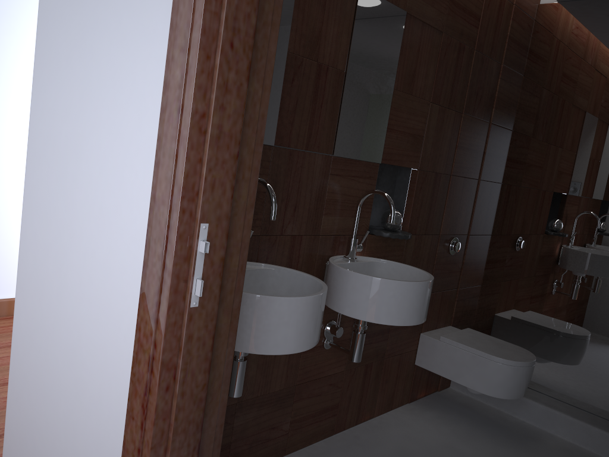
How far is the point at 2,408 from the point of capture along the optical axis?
2253 millimetres

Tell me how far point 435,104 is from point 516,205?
99 centimetres

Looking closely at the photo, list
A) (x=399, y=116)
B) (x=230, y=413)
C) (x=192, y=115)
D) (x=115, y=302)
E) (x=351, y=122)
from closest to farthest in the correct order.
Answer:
(x=192, y=115) → (x=115, y=302) → (x=230, y=413) → (x=351, y=122) → (x=399, y=116)

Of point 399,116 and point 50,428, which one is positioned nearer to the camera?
point 50,428

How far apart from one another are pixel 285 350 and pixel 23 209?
797 mm

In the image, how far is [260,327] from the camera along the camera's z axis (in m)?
1.43

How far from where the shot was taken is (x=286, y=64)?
5.89ft

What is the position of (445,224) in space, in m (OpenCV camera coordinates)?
(0.75, -0.02, 2.80)

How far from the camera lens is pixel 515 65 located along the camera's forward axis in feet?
9.82

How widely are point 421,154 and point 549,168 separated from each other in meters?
0.96

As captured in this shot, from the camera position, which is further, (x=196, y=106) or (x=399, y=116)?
(x=399, y=116)

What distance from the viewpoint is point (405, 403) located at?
114 inches

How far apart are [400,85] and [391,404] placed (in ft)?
5.33

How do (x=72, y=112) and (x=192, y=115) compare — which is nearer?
(x=192, y=115)

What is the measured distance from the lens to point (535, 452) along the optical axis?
8.49 feet

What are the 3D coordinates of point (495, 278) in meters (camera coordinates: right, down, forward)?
(1.16, 0.31, 3.20)

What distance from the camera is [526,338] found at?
308cm

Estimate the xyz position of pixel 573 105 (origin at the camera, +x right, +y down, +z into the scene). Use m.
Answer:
(1.48, -0.68, 2.91)

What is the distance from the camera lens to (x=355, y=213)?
2.17 meters

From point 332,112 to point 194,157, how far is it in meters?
1.28

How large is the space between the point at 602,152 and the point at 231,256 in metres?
2.59

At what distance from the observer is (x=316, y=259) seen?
211 centimetres

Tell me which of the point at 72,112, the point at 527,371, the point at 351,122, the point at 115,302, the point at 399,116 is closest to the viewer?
the point at 115,302
